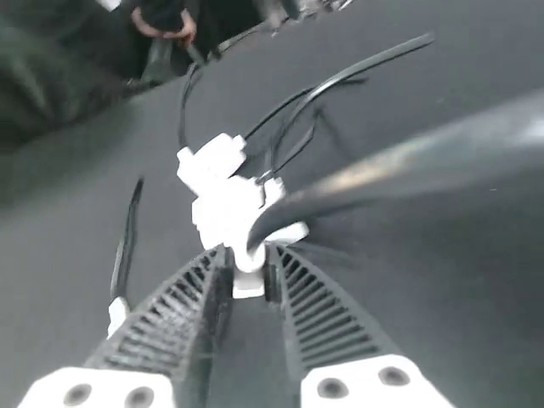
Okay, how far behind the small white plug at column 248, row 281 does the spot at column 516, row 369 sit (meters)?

Around 0.066 meters

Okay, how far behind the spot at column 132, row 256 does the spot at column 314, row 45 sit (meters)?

Around 0.056 meters

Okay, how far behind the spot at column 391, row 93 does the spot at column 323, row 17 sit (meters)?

Around 0.077 meters

